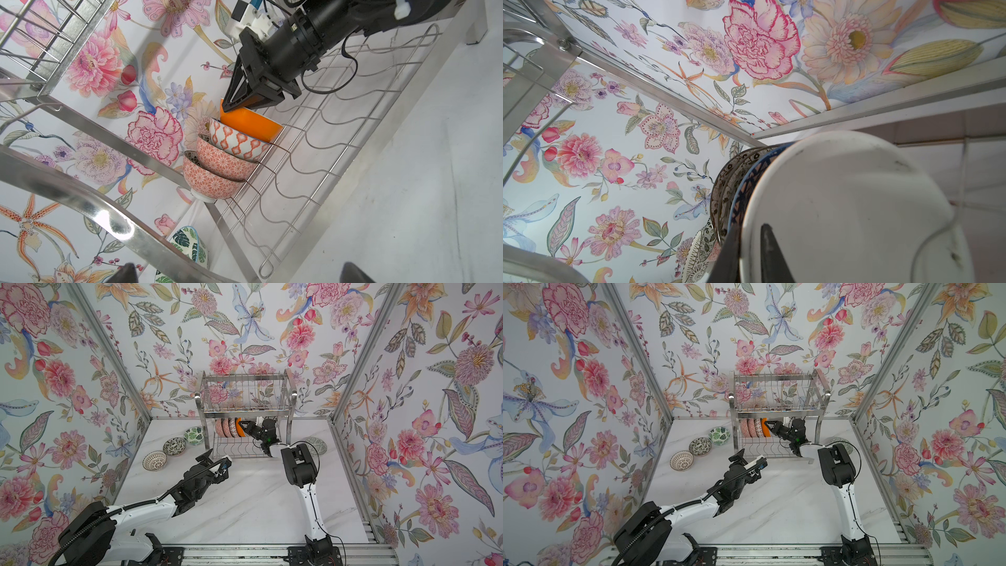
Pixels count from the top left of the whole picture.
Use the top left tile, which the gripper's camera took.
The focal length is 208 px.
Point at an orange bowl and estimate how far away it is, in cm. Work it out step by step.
Pixel: (250, 127)
Edges: (220, 110), (278, 135)
Size in the image = √((278 − 220)² + (135 − 110)²) = 63 px
Actual size ≈ 9.7 cm
Depth = focal length × actual size ÷ size in the image = 208 × 9.7 ÷ 63 = 32.0 cm
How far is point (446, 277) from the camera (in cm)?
17.1
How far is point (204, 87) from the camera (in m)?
0.515
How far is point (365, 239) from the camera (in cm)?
22.6
